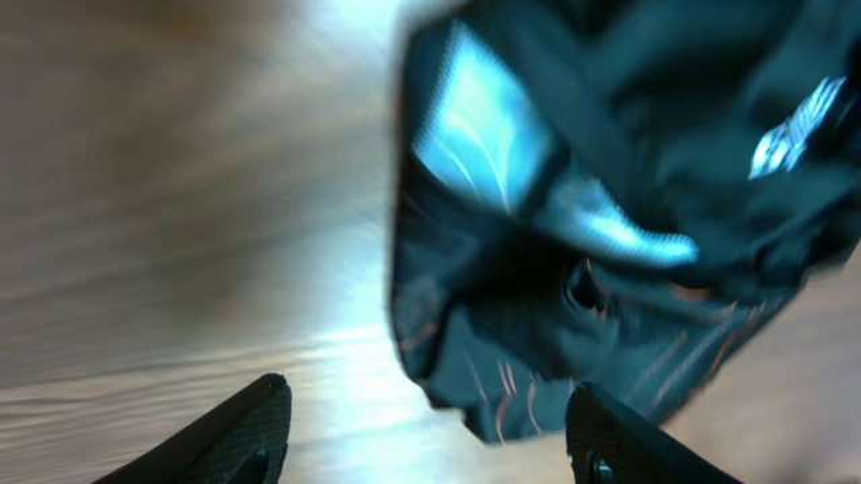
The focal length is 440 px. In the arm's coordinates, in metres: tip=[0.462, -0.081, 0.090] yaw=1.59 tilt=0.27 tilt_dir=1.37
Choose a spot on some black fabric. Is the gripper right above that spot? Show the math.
Black fabric: at (662, 79)
Spot straight below the gripper: (368, 213)
Offset right in the picture ≈ 0.117 m
Offset up in the picture ≈ 0.049 m
Picture right, in the arm's axes = (cos(yaw), sin(yaw)) = (cos(1.59), sin(1.59)) = (-0.019, 1.000)
Picture up, in the arm's axes = (-sin(yaw), cos(yaw)) = (-1.000, -0.019)
Move = offset right × picture right + offset up × picture up = 0.117 × (-0.019, 1.000) + 0.049 × (-1.000, -0.019) = (-0.051, 0.116) m
New position = tip + move = (0.462, -0.081) + (-0.051, 0.116) = (0.411, 0.035) m
Length of the move = √((-0.051)² + 0.116²) = 0.127 m
Lined up (within 0.02 m)? 0.127 ≥ 0.02, so no
